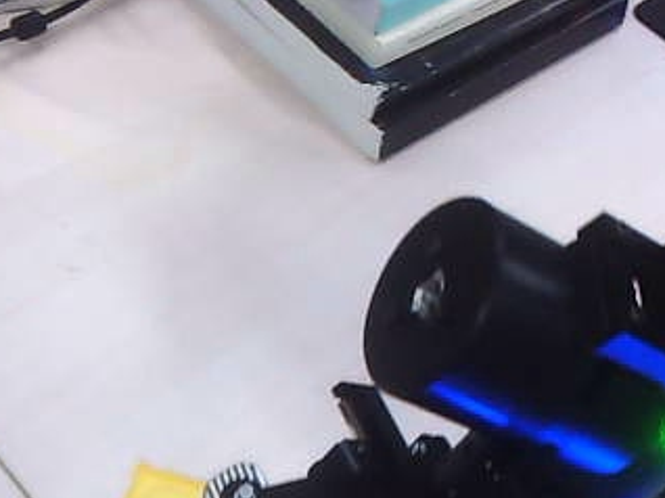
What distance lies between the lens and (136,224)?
0.60m

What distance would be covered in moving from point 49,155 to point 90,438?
0.21m

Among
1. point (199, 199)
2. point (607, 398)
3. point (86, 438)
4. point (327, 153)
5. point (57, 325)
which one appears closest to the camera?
point (607, 398)

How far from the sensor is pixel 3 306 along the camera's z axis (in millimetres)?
547

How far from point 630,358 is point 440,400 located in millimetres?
53

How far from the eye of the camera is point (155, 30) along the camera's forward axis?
2.353 ft

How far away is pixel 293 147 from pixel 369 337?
39.5cm

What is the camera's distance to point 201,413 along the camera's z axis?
527 mm

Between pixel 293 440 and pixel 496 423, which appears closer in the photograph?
pixel 496 423

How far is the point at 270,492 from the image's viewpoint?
0.31 metres

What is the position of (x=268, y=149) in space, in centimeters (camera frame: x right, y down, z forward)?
(-4.4, -6.8, 66.4)

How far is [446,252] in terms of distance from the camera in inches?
10.76

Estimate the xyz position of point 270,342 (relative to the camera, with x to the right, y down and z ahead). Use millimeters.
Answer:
(-37, 56, 565)

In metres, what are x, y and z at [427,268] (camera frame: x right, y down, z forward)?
(0.028, 0.006, 0.278)

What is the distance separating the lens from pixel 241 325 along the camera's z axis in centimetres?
56.9

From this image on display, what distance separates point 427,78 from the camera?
2.198 ft

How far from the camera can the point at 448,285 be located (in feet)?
0.87

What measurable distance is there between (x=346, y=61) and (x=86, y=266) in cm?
22.6

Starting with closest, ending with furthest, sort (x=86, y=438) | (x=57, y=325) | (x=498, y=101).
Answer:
(x=86, y=438) < (x=57, y=325) < (x=498, y=101)

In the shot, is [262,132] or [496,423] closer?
[496,423]

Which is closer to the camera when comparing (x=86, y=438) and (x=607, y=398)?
(x=607, y=398)

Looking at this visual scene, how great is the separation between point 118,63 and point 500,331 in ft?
1.66

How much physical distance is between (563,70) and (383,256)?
10.25 inches
